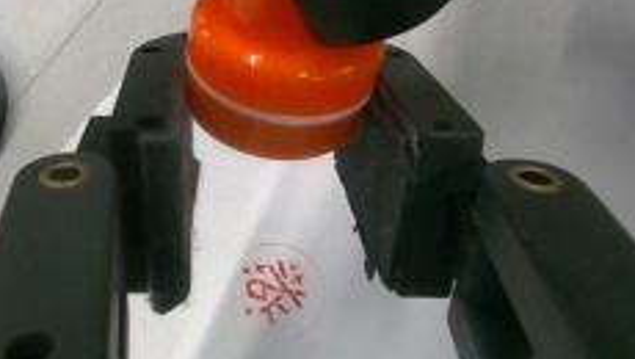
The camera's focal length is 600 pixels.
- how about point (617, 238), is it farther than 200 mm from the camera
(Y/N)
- N
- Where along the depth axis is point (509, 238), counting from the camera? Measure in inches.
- Looks like 2.9 in.
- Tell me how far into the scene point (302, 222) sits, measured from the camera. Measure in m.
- That's 0.154 m.
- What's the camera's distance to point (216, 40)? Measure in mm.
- 84 mm or so.
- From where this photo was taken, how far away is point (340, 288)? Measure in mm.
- I'd estimate 147 mm.
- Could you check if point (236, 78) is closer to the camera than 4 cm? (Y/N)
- N
